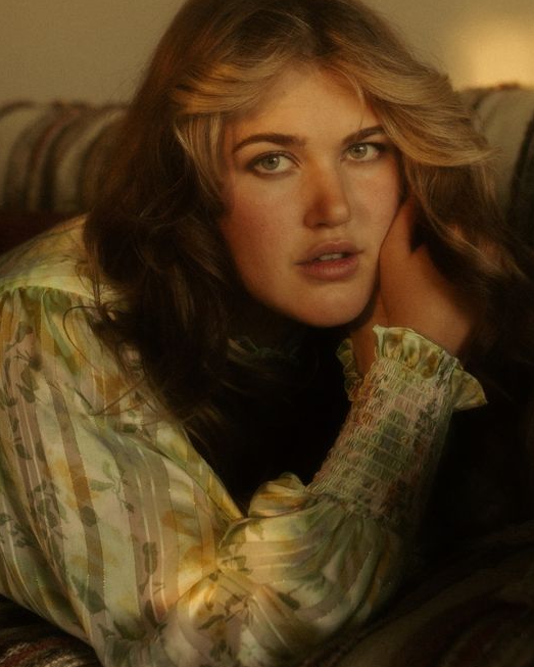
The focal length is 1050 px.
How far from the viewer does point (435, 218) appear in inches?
40.3

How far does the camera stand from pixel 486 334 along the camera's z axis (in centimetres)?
102

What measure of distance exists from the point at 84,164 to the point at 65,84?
0.55 m

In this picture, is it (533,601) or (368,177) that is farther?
(368,177)

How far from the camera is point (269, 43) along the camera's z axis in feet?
3.15

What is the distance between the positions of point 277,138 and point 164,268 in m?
0.17

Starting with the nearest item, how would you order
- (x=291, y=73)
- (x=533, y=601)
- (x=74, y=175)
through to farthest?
(x=533, y=601) < (x=291, y=73) < (x=74, y=175)

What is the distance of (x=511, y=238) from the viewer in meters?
1.11

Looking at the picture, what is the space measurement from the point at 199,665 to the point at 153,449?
0.64ft

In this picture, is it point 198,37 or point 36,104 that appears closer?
point 198,37

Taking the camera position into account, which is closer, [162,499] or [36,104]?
[162,499]

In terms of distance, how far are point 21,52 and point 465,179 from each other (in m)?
1.38

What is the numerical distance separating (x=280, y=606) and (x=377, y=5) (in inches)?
45.8

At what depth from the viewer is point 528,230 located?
1208 mm

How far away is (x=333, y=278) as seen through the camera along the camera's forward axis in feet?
3.30

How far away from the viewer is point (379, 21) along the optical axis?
3.40 ft

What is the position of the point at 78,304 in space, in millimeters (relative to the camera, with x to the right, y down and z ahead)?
(-179, -27, 998)

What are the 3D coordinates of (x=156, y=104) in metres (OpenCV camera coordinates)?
(-0.11, -0.22, 1.00)

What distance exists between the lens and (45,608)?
1014 millimetres

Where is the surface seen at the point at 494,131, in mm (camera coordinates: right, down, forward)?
(279, -247, 1272)

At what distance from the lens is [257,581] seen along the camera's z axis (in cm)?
88

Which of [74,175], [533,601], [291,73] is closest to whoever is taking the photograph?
[533,601]

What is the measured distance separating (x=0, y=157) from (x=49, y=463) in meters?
0.96
